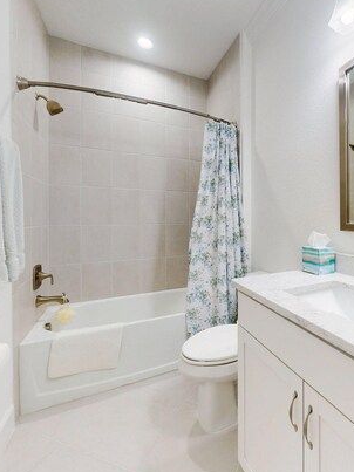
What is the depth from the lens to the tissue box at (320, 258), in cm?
116.1
